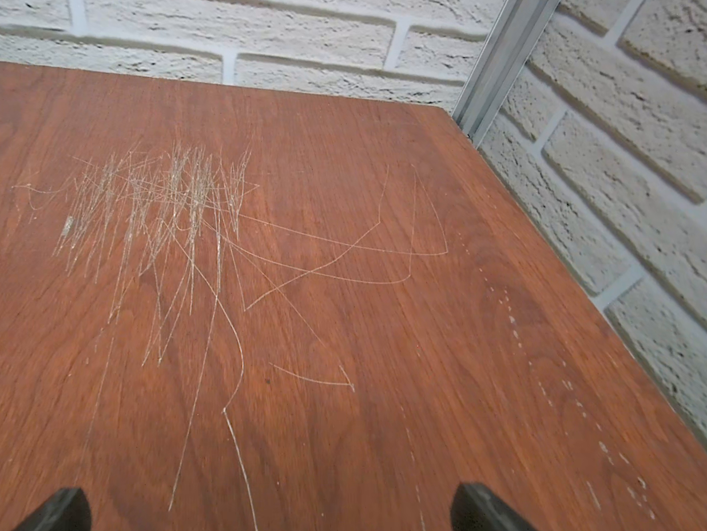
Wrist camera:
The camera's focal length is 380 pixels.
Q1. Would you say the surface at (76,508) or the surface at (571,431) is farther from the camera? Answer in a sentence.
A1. Of the surface at (76,508) and the surface at (571,431), the more remote from the camera is the surface at (571,431).

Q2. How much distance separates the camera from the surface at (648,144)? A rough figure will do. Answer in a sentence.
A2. The distance from the camera to the surface at (648,144) is 32 centimetres.

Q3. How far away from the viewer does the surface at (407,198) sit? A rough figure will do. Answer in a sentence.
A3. Measured from the camera, the surface at (407,198) is 32 centimetres away.

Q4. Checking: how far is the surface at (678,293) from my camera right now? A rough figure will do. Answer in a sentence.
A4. The surface at (678,293) lies at roughly 30 centimetres from the camera.

